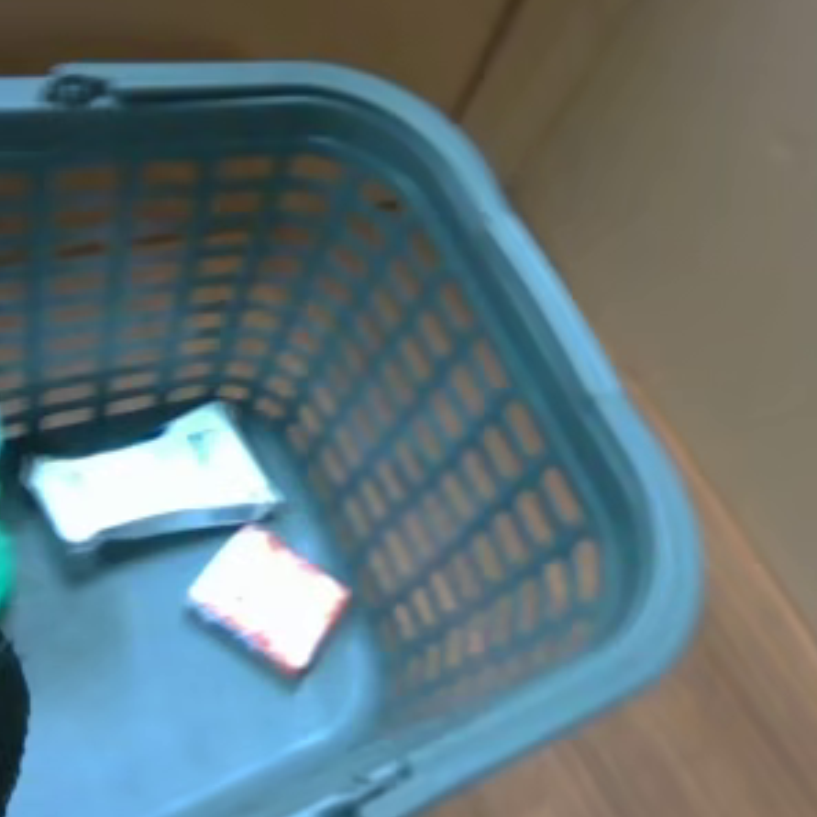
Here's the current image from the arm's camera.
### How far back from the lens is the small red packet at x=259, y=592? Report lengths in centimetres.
49.4 cm

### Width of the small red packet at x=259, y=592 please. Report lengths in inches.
3.0 in

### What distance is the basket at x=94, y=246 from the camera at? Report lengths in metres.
0.410 m

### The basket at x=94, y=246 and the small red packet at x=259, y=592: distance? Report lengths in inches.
8.2 in

